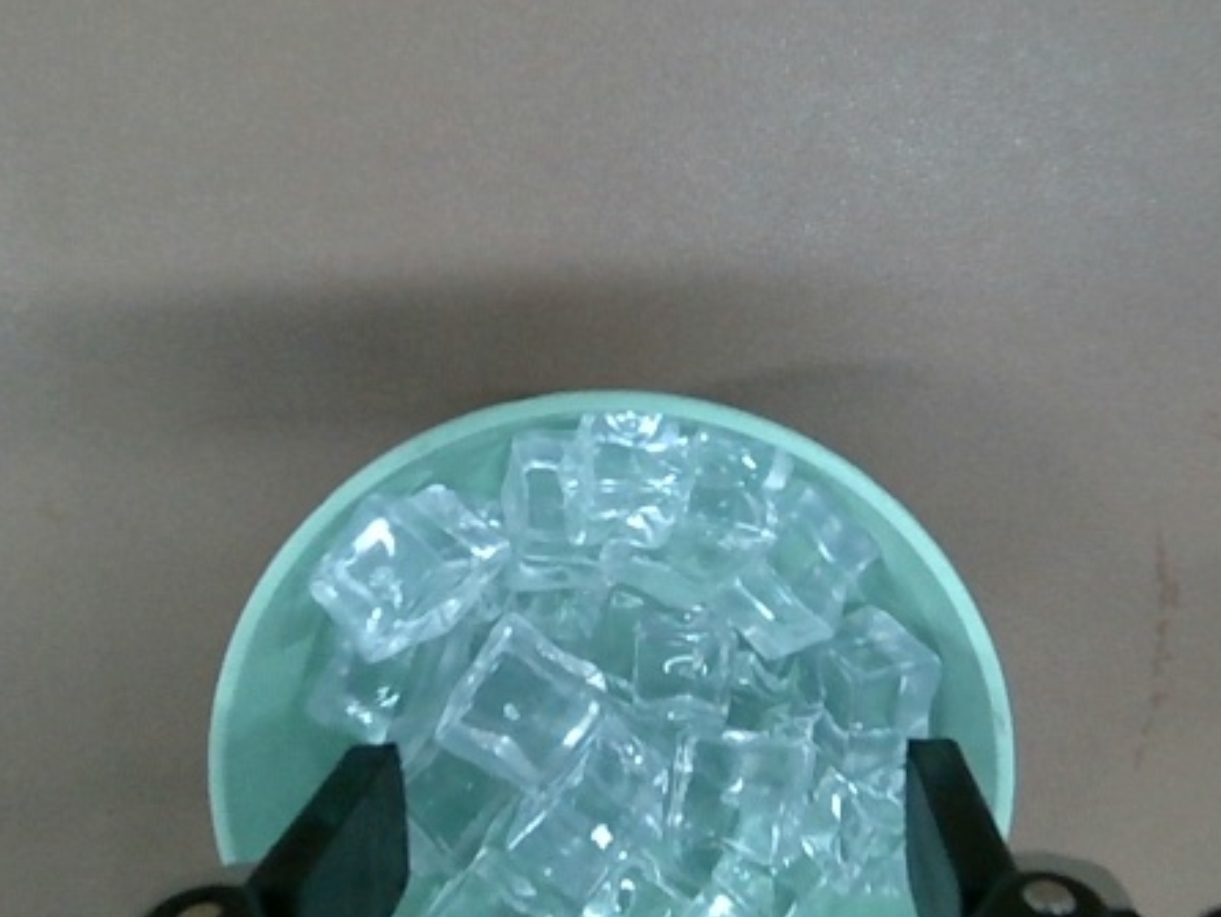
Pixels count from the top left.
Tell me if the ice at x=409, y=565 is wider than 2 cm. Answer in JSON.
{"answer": true}
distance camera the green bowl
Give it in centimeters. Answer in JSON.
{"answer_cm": 18.4}
